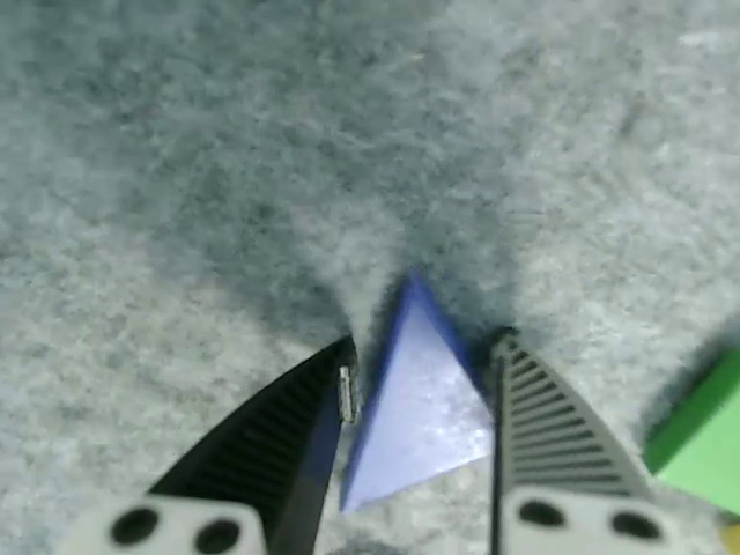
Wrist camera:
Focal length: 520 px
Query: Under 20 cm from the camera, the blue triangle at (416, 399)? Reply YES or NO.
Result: YES.
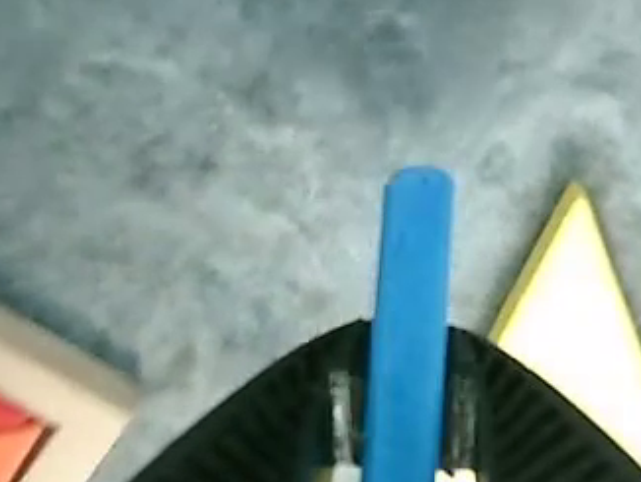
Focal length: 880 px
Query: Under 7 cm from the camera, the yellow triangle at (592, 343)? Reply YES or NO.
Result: NO.
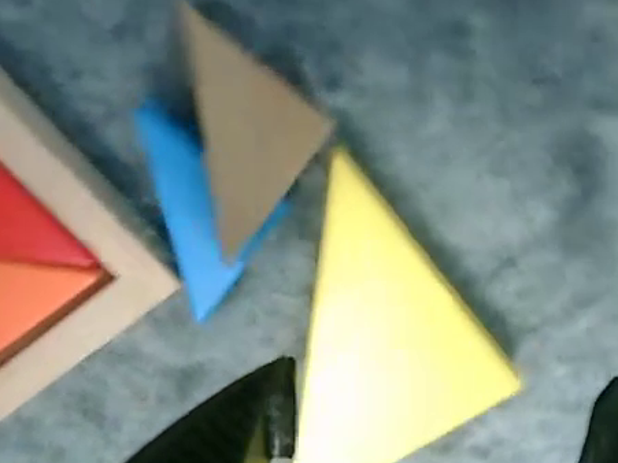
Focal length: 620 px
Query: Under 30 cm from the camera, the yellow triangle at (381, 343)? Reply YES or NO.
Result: YES.
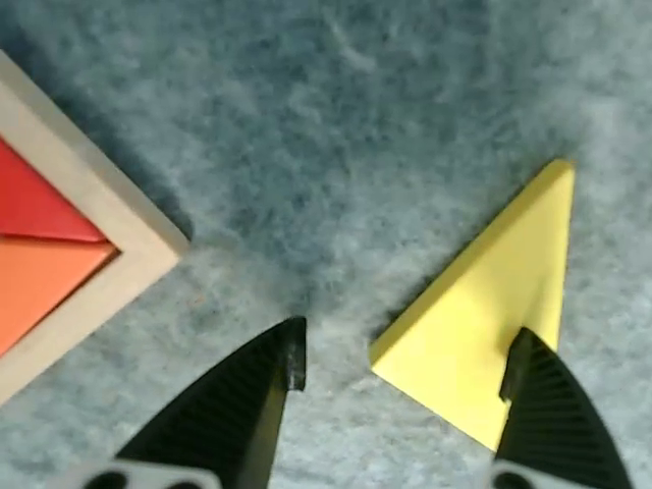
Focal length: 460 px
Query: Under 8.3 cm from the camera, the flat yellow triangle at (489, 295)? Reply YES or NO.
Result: NO.
